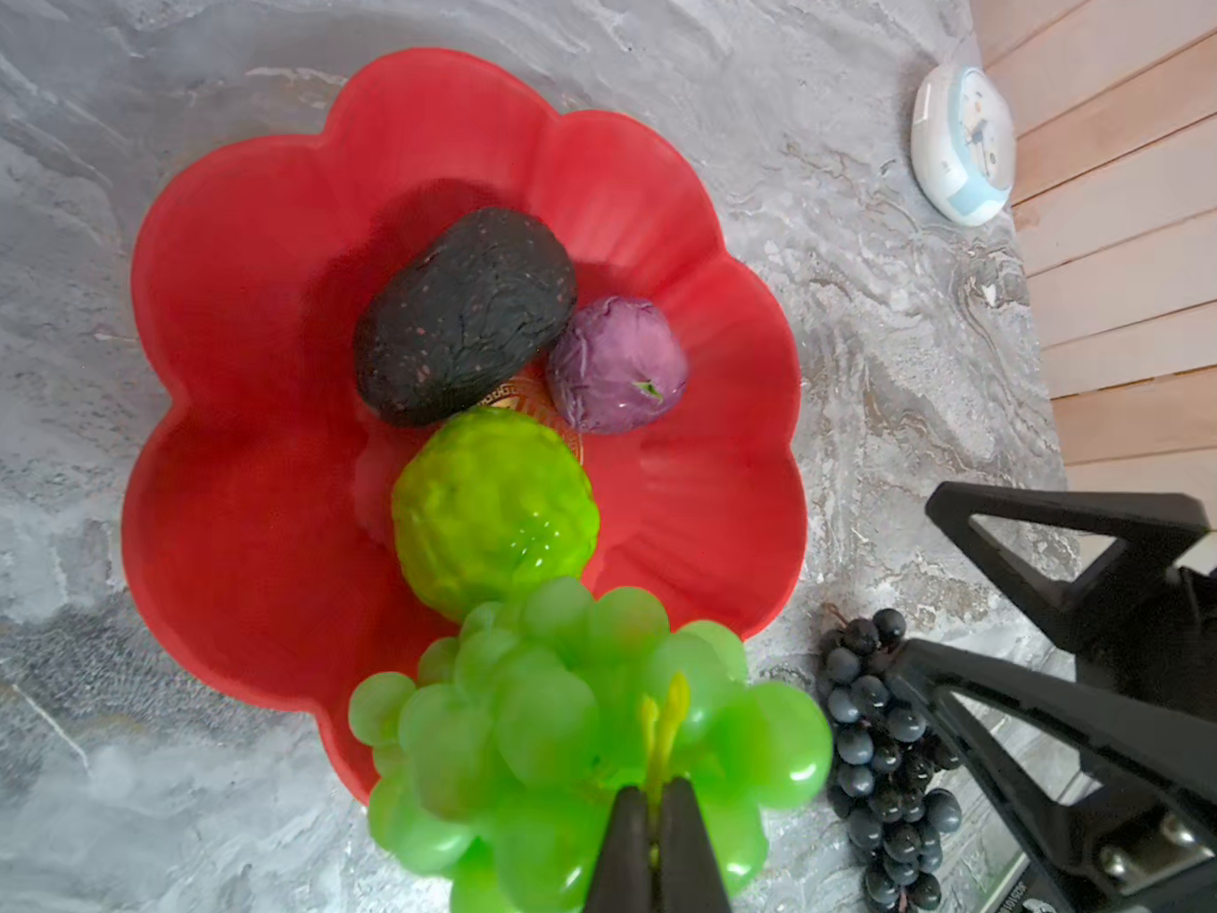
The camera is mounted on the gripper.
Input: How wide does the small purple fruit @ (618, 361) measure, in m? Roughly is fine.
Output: That'd be about 0.05 m.
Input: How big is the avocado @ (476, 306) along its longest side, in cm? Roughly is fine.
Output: I'd put the avocado @ (476, 306) at 8 cm.
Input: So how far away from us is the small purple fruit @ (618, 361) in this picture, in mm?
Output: The depth is 227 mm.
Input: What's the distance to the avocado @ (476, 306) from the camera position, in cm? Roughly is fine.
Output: Maybe 20 cm.
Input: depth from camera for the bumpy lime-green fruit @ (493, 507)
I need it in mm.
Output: Estimated at 183 mm.
